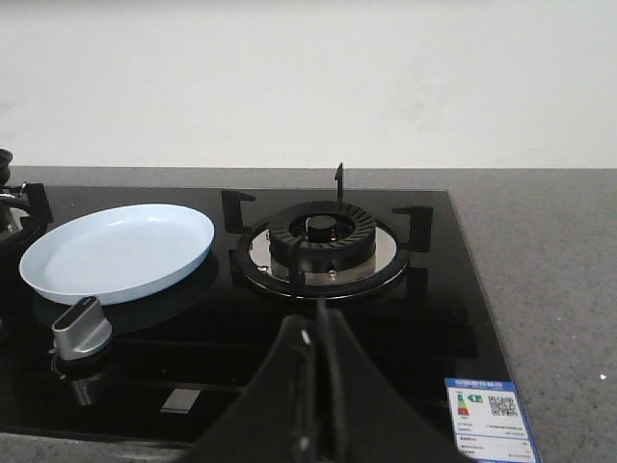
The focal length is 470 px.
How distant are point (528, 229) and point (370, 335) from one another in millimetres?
269

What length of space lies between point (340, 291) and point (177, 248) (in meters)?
0.189

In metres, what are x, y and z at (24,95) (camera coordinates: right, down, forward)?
(-0.441, -0.197, 0.752)

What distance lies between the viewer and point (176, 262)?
1.554ft

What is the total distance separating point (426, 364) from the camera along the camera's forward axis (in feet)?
1.117

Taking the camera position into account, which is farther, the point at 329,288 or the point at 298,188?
the point at 298,188

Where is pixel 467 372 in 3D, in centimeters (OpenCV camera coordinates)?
(11.2, 10.5, 33.1)

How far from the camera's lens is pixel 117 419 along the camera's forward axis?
31.2 cm

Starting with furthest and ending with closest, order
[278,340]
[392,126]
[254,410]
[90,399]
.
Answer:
[392,126] > [90,399] > [278,340] > [254,410]

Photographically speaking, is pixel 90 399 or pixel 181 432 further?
pixel 90 399

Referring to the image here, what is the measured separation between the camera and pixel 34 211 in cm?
54.8

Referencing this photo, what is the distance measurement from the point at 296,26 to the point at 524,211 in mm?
386

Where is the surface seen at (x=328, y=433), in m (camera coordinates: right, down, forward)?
(0.004, 0.035, 0.079)

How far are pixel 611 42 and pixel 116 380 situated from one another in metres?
0.694

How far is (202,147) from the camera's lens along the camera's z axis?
2.484ft

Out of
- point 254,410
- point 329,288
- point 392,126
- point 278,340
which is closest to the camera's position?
point 254,410

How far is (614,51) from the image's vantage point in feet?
2.052

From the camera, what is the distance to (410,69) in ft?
2.185

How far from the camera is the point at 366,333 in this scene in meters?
0.373

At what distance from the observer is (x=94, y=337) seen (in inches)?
14.04

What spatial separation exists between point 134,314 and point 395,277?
0.233 meters

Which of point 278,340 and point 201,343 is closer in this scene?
point 278,340

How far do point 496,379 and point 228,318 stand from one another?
20.9cm
